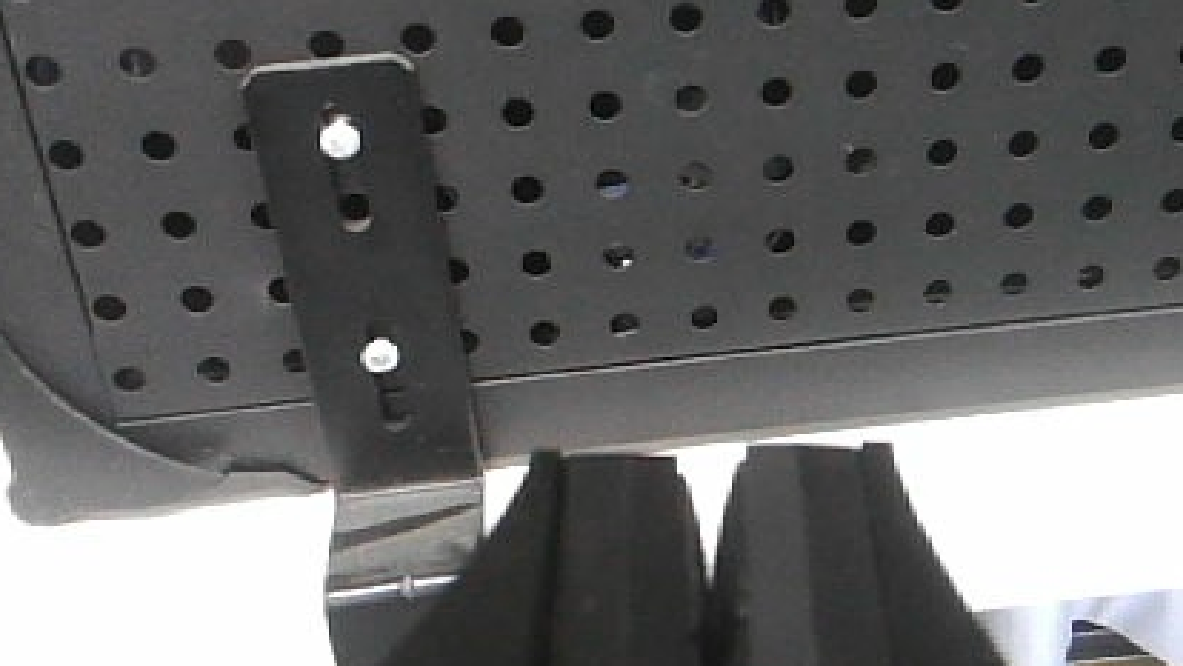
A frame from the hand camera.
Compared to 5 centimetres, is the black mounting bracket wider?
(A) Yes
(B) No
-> B
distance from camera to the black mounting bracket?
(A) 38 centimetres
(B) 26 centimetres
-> B
